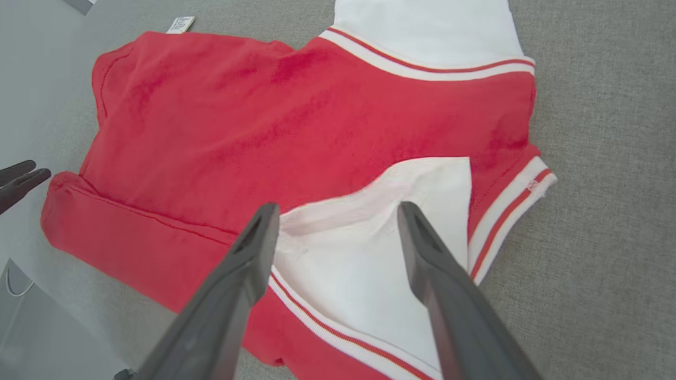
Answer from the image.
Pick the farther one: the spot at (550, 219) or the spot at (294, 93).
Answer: I think the spot at (294, 93).
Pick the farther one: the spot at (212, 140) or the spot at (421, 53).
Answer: I think the spot at (212, 140).
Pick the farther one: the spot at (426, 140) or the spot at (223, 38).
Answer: I think the spot at (223, 38).
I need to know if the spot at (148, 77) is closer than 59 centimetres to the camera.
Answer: Yes
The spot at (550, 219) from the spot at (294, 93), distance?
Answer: Roughly 19.4 centimetres.
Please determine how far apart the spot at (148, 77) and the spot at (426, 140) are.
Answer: approx 27.6 centimetres
